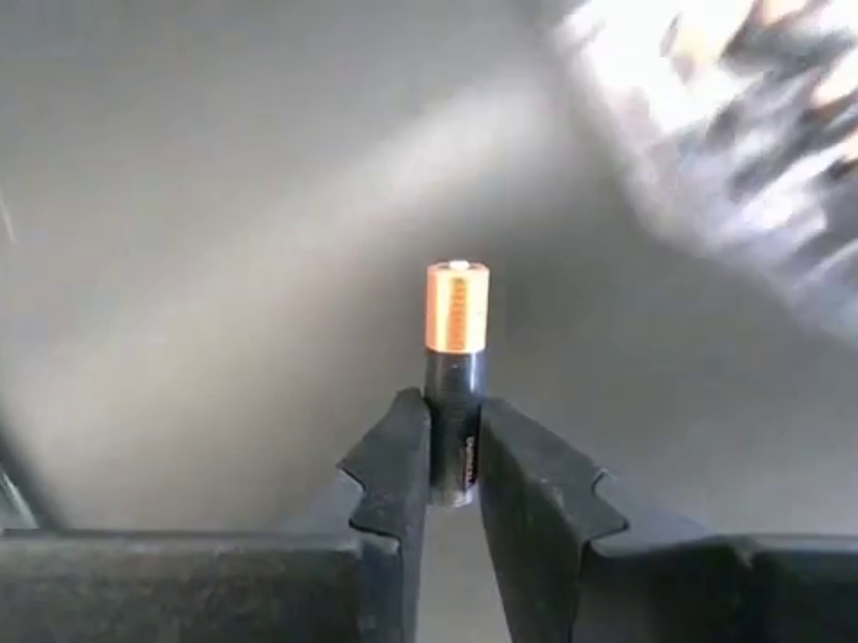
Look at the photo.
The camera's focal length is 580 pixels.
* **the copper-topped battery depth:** 9.5 cm
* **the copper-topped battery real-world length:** 4.2 cm
